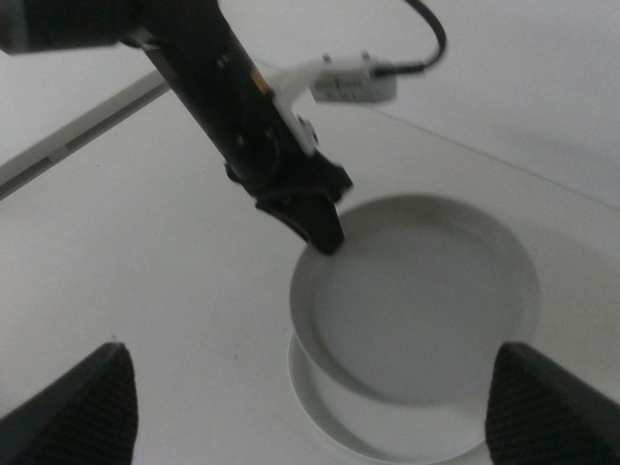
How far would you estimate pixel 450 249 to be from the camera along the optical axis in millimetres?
479

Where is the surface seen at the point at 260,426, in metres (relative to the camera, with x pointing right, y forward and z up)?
(-0.040, 0.466, -0.156)

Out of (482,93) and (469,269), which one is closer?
(469,269)

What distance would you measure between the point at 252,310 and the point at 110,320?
5.38 inches

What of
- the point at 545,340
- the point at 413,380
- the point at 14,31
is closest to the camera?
the point at 14,31

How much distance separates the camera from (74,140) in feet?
2.557

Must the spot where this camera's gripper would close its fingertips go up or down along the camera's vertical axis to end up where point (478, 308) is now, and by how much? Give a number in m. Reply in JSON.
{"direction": "down", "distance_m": 0.024}

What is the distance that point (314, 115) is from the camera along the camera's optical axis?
739mm

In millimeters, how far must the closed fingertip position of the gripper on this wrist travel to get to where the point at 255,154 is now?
287

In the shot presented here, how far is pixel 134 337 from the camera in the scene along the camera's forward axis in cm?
53.0

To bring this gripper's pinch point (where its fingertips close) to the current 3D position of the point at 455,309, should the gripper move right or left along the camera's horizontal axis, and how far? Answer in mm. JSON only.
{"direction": "right", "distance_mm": 110}

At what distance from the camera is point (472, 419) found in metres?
0.461

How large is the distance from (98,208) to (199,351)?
0.773 ft

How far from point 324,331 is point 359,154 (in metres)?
0.290

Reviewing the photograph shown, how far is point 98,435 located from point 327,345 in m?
0.355

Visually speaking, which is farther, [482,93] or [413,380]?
[482,93]

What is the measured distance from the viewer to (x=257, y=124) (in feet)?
1.245

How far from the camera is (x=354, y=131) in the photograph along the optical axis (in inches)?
28.08

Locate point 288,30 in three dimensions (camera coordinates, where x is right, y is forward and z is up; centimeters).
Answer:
(-2.8, 74.9, 25.8)

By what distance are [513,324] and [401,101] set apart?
34.4 centimetres

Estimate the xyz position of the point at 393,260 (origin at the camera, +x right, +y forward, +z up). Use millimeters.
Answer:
(67, 478, -23)

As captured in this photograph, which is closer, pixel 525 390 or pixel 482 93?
pixel 525 390

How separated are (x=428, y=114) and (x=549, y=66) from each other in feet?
0.516

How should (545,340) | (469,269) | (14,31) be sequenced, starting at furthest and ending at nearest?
(545,340) > (469,269) > (14,31)

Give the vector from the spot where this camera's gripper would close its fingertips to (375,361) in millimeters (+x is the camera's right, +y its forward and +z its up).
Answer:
(48, 316, -62)

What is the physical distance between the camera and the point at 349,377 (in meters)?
0.428

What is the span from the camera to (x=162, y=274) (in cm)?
57.6
